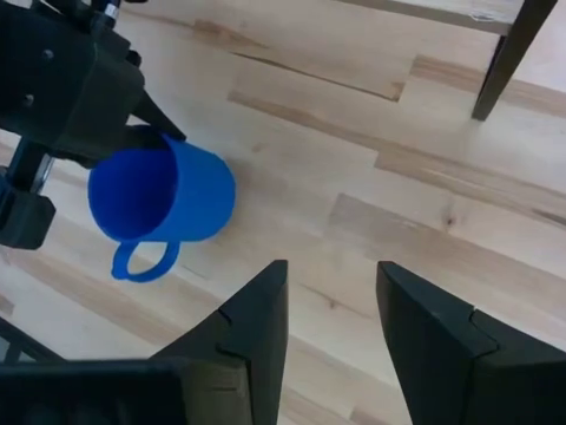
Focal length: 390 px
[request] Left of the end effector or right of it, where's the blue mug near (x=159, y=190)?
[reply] Left
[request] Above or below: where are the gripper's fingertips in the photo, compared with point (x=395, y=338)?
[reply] Above
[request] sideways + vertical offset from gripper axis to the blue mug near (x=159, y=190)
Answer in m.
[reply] 0.142 m left, 0.049 m down
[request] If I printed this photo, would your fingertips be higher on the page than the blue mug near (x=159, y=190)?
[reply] No
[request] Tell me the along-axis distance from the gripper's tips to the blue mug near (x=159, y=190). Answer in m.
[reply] 0.232 m
